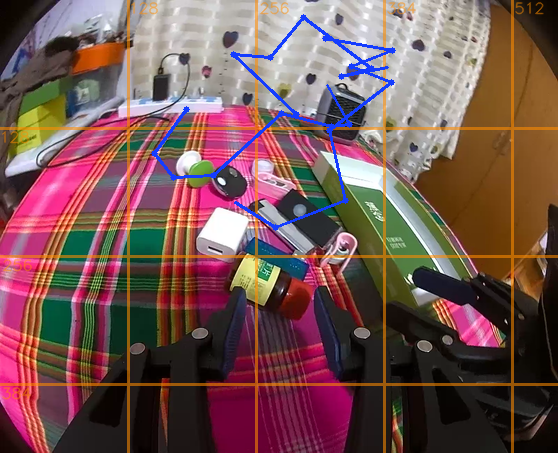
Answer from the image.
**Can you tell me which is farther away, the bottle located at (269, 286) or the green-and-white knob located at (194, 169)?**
Of the bottle located at (269, 286) and the green-and-white knob located at (194, 169), the more remote from the camera is the green-and-white knob.

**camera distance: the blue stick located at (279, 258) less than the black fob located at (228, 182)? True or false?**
true

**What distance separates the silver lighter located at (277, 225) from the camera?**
From where the picture was taken, the silver lighter located at (277, 225) is about 203 mm away.

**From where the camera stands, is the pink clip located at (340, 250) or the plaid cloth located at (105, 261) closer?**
Looking at the pink clip located at (340, 250) and the plaid cloth located at (105, 261), what sits nearer the lens is the plaid cloth.

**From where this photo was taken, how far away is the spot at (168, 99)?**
Measured from the camera, the spot at (168, 99) is 388 mm away.

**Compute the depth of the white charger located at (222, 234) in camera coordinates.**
The camera is separated from the white charger located at (222, 234) by 164 mm.

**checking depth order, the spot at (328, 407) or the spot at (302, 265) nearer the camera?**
Between the spot at (328, 407) and the spot at (302, 265), the one more in the foreground is the spot at (328, 407).

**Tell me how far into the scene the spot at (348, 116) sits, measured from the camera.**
Seen from the camera, the spot at (348, 116) lies at a depth of 415 mm.

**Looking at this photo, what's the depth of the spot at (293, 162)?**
In camera coordinates, the spot at (293, 162) has a depth of 323 mm.

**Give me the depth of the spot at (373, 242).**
The z-distance from the camera to the spot at (373, 242) is 197 mm.

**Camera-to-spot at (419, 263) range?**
In camera coordinates, the spot at (419, 263) has a depth of 233 mm.

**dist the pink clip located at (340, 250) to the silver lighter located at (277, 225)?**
The segment joining the pink clip located at (340, 250) and the silver lighter located at (277, 225) has a length of 66 mm.

